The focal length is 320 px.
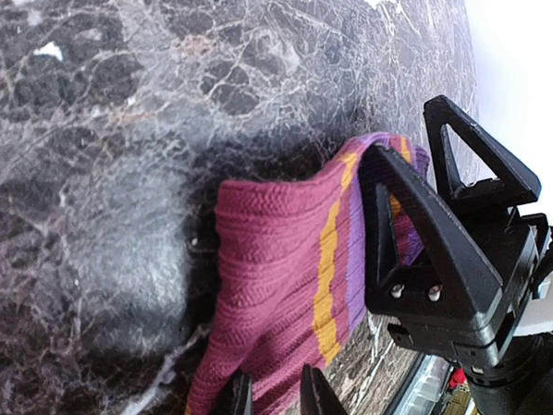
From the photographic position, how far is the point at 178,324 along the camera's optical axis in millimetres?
77

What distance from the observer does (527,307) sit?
109mm

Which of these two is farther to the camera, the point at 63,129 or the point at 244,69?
the point at 244,69

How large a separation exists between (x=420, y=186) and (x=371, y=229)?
32mm

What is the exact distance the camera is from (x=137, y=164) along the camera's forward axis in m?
0.07

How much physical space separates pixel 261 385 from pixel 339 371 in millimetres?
83

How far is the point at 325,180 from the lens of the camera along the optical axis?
0.08m

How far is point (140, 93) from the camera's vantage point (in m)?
0.06

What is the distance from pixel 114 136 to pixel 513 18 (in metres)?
0.65

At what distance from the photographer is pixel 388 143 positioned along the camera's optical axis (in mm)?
140

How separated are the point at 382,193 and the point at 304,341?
0.07 meters

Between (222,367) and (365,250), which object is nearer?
(222,367)

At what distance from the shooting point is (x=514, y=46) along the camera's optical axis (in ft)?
1.35

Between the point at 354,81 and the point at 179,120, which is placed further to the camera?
the point at 354,81

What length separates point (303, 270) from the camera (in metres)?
0.10

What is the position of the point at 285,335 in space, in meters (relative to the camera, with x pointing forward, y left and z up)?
(0.097, -0.003, -0.041)

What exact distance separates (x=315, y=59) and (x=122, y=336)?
0.354 ft

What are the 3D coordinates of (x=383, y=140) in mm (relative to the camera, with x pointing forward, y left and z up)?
(134, -47, 30)

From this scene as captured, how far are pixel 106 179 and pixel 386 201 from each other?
108mm

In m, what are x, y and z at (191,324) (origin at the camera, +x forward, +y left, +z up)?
(0.081, 0.023, -0.032)

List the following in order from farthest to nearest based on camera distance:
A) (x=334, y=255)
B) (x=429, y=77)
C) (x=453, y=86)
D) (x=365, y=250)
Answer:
(x=453, y=86)
(x=429, y=77)
(x=365, y=250)
(x=334, y=255)

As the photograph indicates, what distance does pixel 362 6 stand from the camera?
0.13 m

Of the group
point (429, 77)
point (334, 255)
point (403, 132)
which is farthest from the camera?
point (429, 77)
